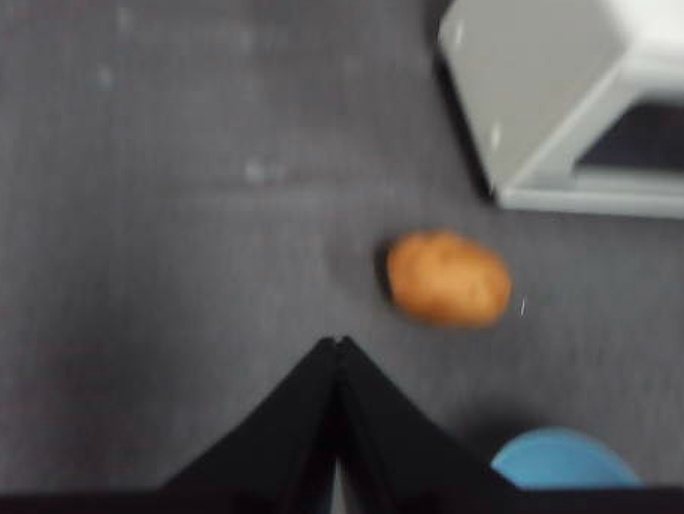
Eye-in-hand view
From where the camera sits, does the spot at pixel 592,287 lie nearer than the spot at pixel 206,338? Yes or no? No
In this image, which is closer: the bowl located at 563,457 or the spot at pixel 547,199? The bowl located at 563,457 is nearer.
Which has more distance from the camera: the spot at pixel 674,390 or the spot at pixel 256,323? Looks like the spot at pixel 674,390.
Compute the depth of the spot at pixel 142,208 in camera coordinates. It's about 0.470m away.
